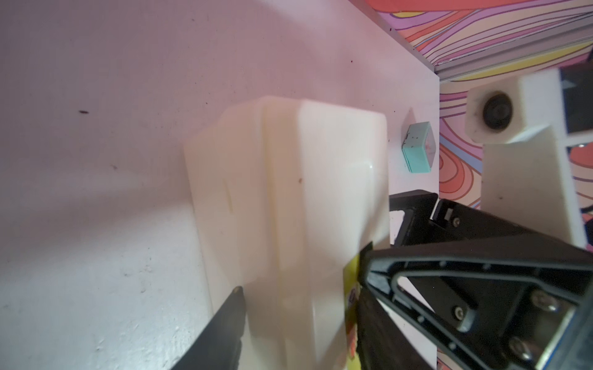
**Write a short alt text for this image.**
A robot gripper at a white box-like object on a pale table.

**Pick the nearer of the surface at (x=293, y=49) and the small teal case at (x=417, y=148).**
the surface at (x=293, y=49)

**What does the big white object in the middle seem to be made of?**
It looks like smooth, slightly shiny plastic.

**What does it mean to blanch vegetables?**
Boil them briefly, then cool them in ice water.

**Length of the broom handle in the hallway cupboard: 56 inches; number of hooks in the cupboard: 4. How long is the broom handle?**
56 inches

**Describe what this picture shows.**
A black robotic gripper is reaching toward a white, rounded-edged box-like object on a pale surface, with a small teal item and a colourful swirly pattern in the background.

